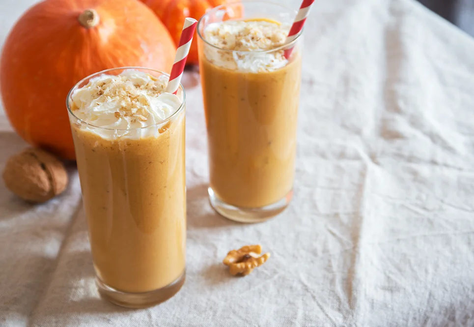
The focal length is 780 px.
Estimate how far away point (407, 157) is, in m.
0.597
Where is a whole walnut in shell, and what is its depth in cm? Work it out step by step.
Position in the image: (35, 175)
Edge pixels: (4, 169), (67, 182)
Size in the image = √((67 - 4)² + (182 - 169)²) = 64 px
Actual size ≈ 4.5 cm
Depth = focal length · actual size / size in the image = 780 · 4.5 / 64 = 54.8 cm
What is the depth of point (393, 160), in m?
0.596
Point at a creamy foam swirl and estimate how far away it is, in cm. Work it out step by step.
Position in the image: (124, 103)
Edge pixels: (71, 105), (180, 101)
Size in the image = √((180 - 71)² + (105 - 101)²) = 109 px
Actual size ≈ 6.1 cm
Depth = focal length · actual size / size in the image = 780 · 6.1 / 109 = 43.7 cm
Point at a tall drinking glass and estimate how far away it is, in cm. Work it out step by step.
Position in the image: (133, 203)
Edge pixels: (120, 69), (145, 305)
Size in the image = √((145 - 120)² + (305 - 69)²) = 237 px
Actual size ≈ 13.9 cm
Depth = focal length · actual size / size in the image = 780 · 13.9 / 237 = 45.7 cm
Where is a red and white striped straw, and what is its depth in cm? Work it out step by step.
Position in the image: (181, 54)
Edge pixels: (170, 92), (192, 18)
Size in the image = √((192 - 170)² + (92 - 18)²) = 77 px
Actual size ≈ 4.3 cm
Depth = focal length · actual size / size in the image = 780 · 4.3 / 77 = 43.6 cm
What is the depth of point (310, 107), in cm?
65.6
